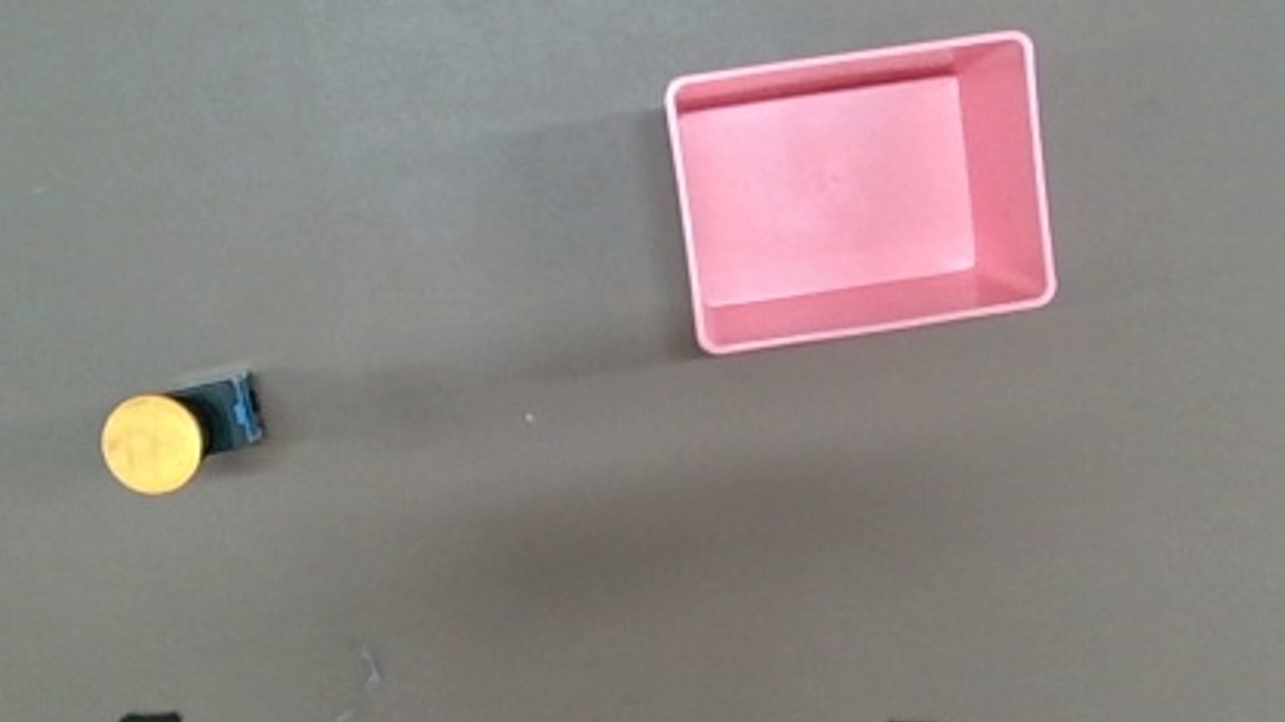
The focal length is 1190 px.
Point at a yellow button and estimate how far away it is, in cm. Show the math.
Position in the image: (149, 440)
Endpoints: (102, 445), (204, 445)
Span in the image = 204 - 102 = 102 px
True span ≈ 3.9 cm
Depth = focal length · true span / span in the image = 1190 · 3.9 / 102 = 45.5 cm
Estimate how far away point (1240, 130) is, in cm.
53.7
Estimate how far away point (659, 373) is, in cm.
54.1
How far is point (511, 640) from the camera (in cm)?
55.4
